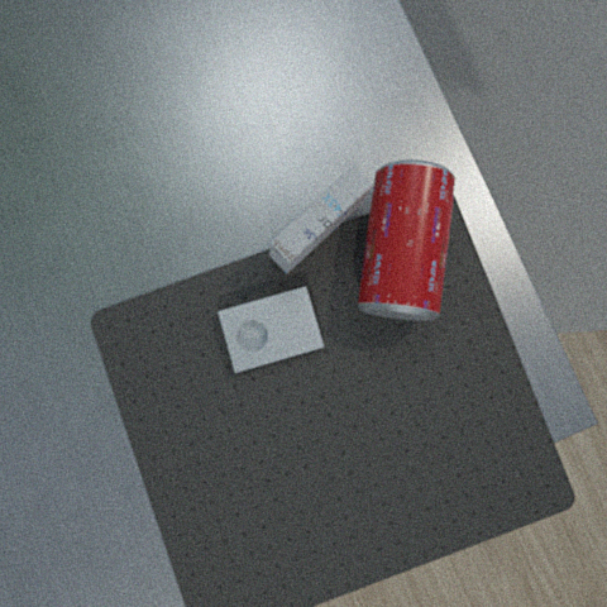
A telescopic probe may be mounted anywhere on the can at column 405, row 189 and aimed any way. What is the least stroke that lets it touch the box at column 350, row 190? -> 0.2 inches
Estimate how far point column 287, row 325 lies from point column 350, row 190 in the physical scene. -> 4.9 inches
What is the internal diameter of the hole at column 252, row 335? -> 1.1 inches
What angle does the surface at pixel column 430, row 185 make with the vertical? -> 78°
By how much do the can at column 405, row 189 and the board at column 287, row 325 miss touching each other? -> 1.5 inches
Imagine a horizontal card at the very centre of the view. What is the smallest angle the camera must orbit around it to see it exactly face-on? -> 6°
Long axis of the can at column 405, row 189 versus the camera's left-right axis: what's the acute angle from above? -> 82°
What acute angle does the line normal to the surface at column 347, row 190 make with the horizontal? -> 90°
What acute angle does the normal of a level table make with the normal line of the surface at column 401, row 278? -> 12°
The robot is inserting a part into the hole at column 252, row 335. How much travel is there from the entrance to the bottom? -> 0.4 inches
